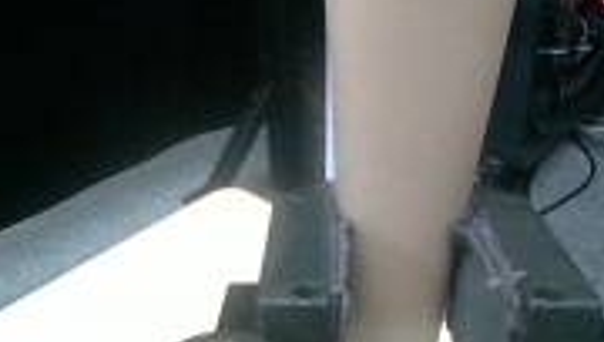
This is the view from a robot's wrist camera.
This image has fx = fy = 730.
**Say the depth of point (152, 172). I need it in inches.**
70 inches.

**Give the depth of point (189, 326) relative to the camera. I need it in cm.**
53 centimeters.

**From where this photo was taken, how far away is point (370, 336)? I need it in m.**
0.10 meters.

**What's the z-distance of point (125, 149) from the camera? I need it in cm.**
167 centimeters.

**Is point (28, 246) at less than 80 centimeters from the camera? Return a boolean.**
False

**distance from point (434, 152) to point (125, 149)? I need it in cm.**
164 centimeters.

